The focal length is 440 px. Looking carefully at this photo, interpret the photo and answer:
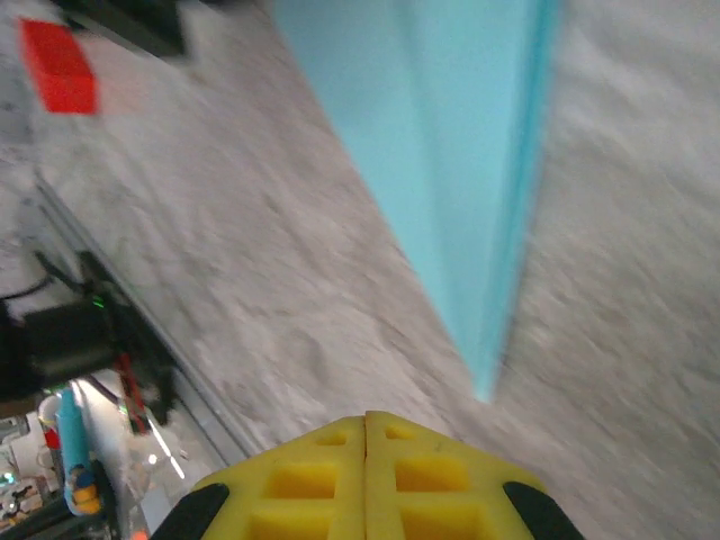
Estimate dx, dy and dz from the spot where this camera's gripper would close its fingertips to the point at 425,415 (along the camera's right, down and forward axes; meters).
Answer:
(0.019, 0.009, 0.041)

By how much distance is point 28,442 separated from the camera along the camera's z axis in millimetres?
1116

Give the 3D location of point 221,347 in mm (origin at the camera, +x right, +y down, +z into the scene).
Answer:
(-76, 41, 237)

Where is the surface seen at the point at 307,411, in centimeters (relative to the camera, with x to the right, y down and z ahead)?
(-2.3, 6.0, 18.6)

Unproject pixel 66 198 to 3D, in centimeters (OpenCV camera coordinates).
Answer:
(-30.3, -7.4, 44.8)

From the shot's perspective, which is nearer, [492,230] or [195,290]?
[492,230]

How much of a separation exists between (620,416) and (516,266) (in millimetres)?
38

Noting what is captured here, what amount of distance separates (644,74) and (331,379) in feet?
0.439

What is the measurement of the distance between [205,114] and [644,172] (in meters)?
0.174

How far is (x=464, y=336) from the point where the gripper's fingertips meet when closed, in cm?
4.0

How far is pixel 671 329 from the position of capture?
82 millimetres

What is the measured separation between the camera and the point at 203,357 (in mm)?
261

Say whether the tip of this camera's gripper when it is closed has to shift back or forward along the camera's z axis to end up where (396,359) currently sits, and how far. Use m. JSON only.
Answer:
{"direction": "forward", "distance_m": 0.045}

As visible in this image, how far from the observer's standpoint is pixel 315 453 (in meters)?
0.073

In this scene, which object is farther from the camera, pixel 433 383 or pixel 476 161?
pixel 433 383

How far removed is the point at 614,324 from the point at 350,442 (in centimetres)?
5.8

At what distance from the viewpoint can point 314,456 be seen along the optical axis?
0.073 metres

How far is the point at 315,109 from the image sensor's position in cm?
14.0

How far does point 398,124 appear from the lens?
11.7 cm

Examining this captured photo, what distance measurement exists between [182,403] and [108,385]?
0.170 metres

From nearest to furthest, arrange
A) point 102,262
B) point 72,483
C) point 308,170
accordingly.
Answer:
1. point 308,170
2. point 102,262
3. point 72,483

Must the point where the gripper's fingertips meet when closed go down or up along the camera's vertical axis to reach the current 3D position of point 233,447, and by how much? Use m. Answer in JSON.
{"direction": "down", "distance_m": 0.069}

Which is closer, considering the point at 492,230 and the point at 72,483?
the point at 492,230

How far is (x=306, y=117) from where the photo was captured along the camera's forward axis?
0.474 feet

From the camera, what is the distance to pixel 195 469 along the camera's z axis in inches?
12.85

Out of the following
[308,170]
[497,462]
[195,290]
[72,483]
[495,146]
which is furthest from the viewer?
[72,483]

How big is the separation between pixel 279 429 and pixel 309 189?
121 millimetres
